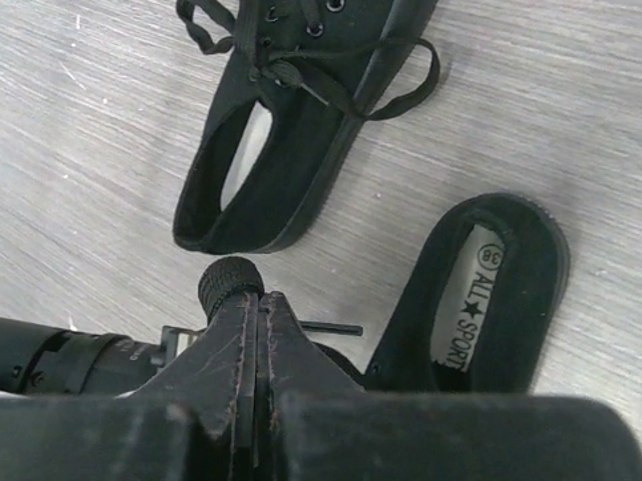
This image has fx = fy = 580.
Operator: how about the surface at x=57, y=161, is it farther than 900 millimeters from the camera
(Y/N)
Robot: N
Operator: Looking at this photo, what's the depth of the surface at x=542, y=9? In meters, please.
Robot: 0.284 meters, roughly.
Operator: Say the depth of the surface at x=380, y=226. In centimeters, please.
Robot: The depth is 33.2 centimeters.
